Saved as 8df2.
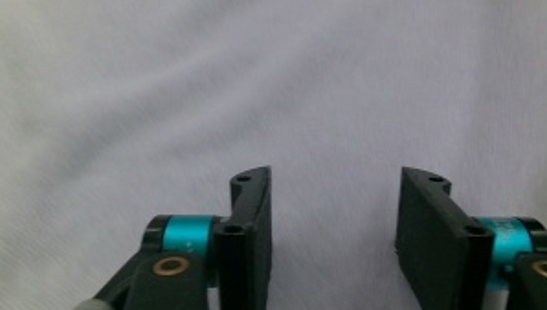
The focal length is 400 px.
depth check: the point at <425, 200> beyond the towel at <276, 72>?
No.

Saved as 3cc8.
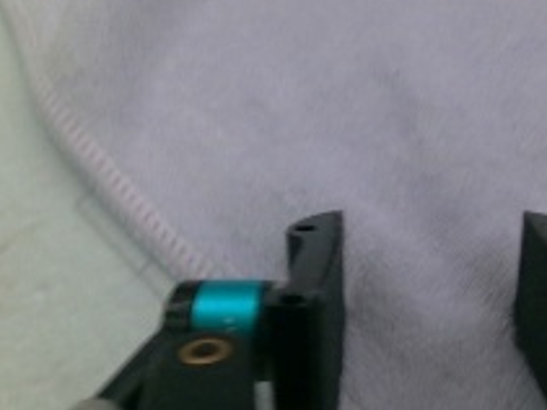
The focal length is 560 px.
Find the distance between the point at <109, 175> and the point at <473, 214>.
About 0.080 metres.

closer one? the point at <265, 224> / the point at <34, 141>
The point at <265, 224>.

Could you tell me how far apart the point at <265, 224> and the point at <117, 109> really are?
About 0.058 metres.

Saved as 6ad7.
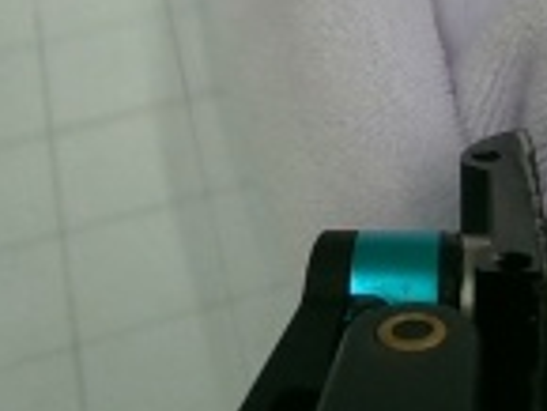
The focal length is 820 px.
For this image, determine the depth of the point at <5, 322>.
About 0.138 metres.

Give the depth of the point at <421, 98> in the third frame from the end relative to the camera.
About 0.141 metres.

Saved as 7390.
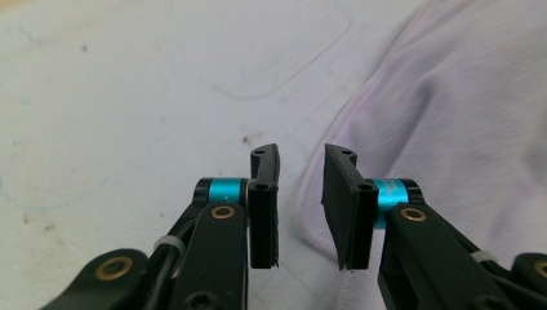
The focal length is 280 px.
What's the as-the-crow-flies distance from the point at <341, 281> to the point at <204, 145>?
About 0.108 metres.

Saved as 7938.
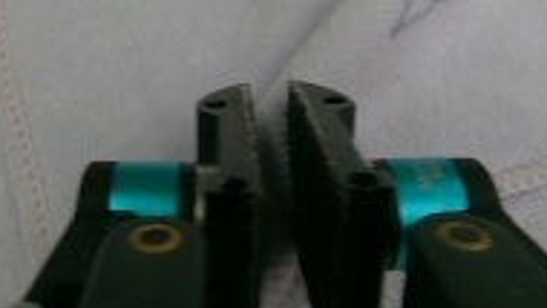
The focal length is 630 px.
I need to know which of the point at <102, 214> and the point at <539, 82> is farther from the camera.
The point at <539, 82>.

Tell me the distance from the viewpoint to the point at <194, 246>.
About 0.069 metres.

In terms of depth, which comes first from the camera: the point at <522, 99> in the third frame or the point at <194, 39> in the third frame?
The point at <522, 99> in the third frame.

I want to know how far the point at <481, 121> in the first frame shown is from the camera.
About 0.133 metres.

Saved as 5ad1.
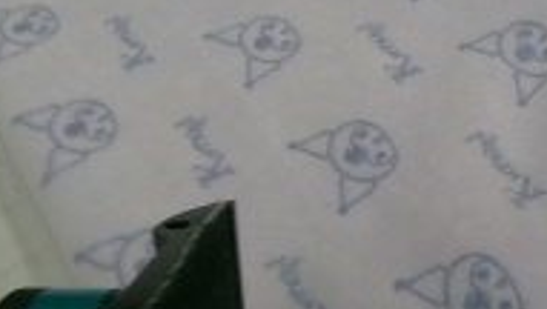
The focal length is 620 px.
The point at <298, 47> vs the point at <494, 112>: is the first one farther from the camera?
Yes.

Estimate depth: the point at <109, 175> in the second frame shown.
About 0.134 metres.

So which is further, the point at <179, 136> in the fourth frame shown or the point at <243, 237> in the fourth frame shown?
The point at <179, 136> in the fourth frame shown.

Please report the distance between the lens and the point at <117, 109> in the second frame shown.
About 0.143 metres.

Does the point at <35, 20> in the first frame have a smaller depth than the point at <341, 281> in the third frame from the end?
No.

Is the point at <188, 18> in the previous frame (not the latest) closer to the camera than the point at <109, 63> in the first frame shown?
Yes.

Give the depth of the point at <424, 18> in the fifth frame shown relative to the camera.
About 0.134 metres.

